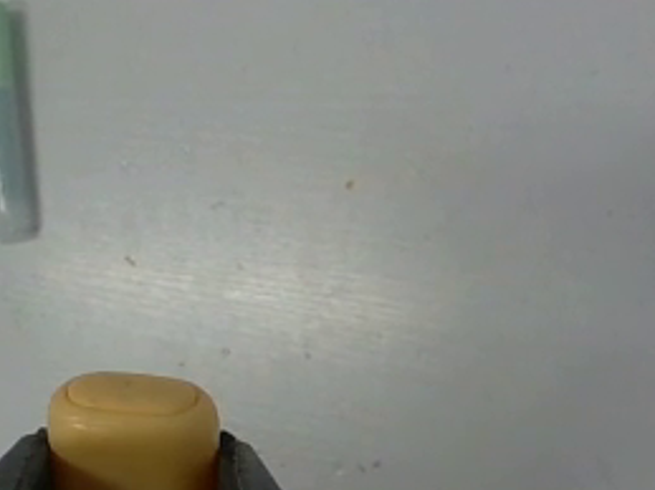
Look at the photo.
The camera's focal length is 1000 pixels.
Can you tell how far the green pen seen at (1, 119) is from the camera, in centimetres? I'd say 47.3cm.
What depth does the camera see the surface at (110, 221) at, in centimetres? It's about 46.5cm away.
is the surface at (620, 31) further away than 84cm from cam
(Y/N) N.
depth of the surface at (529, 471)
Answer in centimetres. 40.4cm from the camera.
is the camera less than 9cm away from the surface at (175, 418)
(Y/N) N.
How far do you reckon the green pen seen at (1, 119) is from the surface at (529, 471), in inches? Estimated: 11.4in.
